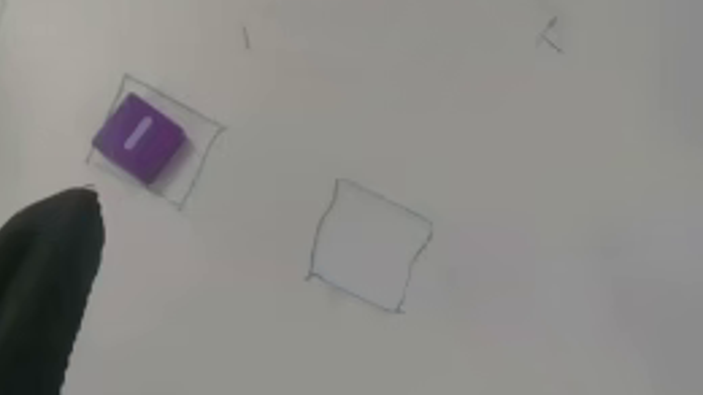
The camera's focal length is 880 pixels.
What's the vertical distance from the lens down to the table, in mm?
406
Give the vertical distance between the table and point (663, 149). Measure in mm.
0
